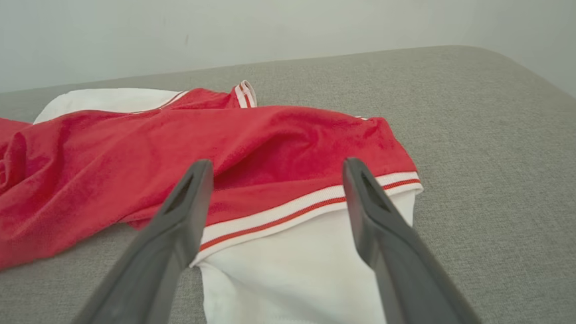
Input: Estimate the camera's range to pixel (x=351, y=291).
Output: 183 mm
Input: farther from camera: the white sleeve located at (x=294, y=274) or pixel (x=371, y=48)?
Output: Pixel (x=371, y=48)
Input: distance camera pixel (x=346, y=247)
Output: 202 mm
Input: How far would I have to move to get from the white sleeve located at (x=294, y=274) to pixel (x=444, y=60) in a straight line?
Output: 395 mm
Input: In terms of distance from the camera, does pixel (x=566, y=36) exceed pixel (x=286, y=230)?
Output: Yes
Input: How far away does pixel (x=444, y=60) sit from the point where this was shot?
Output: 448 mm
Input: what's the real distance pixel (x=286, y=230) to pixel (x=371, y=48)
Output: 553 mm
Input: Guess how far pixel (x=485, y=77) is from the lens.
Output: 398 mm
